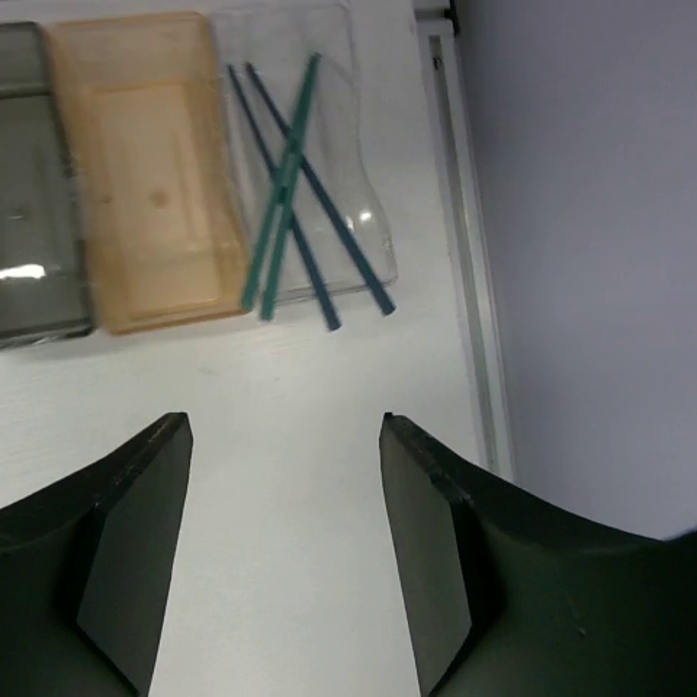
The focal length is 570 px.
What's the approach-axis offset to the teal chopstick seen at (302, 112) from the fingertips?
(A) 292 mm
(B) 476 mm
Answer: A
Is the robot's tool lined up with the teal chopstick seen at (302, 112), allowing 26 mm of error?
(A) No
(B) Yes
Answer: A
